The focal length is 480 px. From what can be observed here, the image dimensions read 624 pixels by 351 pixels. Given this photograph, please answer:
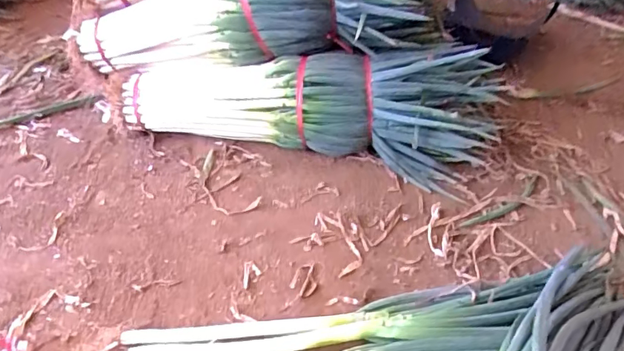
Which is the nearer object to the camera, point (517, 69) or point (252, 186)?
point (252, 186)

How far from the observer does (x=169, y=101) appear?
1.175 metres

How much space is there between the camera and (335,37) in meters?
1.129

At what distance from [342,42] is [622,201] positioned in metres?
0.754

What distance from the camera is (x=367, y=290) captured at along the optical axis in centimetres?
88.4

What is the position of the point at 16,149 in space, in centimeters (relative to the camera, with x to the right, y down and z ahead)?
(-75.3, -6.7, 123.2)

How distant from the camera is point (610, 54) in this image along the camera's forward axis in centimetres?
184.7

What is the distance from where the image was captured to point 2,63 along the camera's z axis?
5.224 feet

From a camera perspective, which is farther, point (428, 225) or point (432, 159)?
point (432, 159)

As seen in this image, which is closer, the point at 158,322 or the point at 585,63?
the point at 158,322

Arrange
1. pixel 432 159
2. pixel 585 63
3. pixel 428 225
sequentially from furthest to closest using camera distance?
pixel 585 63, pixel 432 159, pixel 428 225

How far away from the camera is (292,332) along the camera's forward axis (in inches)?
31.01

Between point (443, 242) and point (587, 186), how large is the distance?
1.469ft

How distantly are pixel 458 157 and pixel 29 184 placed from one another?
100.9 cm

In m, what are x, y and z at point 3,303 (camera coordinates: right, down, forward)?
(-0.542, 0.225, 0.849)

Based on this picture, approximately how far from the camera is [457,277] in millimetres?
923

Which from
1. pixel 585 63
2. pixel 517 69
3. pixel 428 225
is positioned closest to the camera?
pixel 428 225

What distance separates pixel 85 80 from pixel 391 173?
0.931m

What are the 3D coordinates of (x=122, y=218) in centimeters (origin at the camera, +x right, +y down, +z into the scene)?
(-40.0, 9.1, 101.8)

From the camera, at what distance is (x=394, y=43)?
45.30 inches

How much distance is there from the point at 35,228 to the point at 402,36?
3.005 ft

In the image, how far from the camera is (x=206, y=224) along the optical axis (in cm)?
100.2

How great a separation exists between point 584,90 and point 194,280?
141.7 cm
